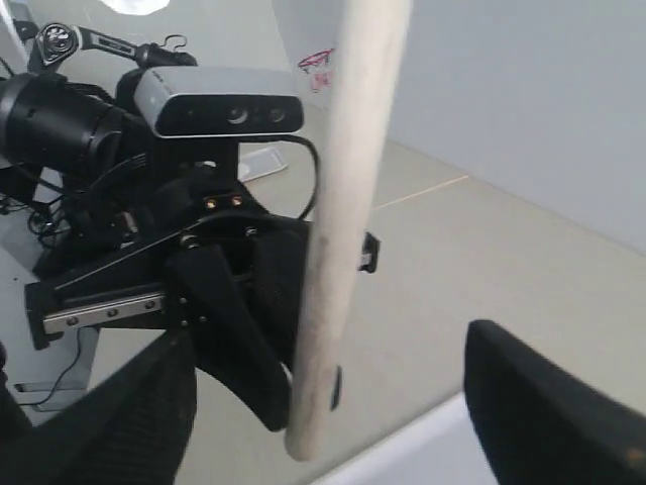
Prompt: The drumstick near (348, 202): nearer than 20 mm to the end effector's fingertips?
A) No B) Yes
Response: A

